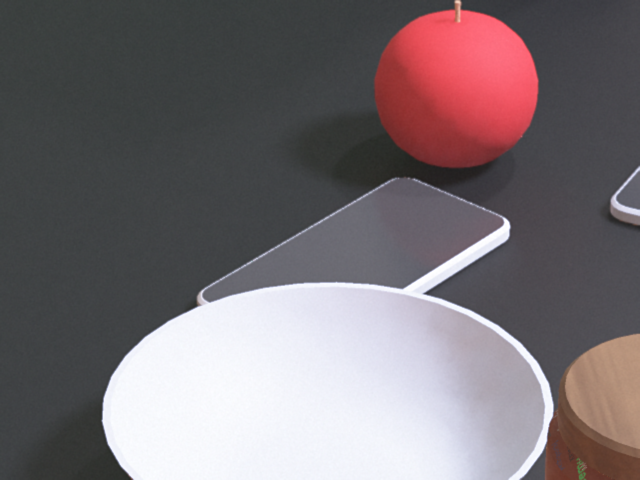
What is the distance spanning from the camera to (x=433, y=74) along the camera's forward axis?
1162 millimetres

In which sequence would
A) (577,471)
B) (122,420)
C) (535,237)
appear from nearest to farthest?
(577,471), (122,420), (535,237)

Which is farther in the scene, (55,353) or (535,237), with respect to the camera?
(535,237)

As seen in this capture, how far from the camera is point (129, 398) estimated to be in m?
0.980

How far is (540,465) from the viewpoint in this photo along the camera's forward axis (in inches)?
39.26

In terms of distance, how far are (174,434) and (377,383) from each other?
0.299ft

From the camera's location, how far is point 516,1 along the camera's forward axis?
53.71 inches

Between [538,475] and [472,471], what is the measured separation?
1.23 inches

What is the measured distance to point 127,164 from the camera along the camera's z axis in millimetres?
1212

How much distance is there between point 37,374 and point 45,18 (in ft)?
1.137

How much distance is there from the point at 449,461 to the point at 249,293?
0.369ft

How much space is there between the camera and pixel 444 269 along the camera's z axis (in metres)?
1.113

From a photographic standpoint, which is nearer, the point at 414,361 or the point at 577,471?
the point at 577,471

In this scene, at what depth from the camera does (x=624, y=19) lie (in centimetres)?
134.4

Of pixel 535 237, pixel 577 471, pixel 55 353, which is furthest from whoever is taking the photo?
pixel 535 237

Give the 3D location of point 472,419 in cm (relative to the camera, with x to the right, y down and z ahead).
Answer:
(6.2, 7.2, 99.8)

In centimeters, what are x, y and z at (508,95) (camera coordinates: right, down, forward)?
(8.9, -6.8, 116.7)

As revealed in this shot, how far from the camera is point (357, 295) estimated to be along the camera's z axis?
3.391 ft

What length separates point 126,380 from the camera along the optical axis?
0.982 metres

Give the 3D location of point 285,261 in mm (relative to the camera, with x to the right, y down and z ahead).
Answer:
(-16, 10, 1118)

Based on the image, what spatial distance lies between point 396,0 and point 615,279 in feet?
1.002

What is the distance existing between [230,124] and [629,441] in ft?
1.632
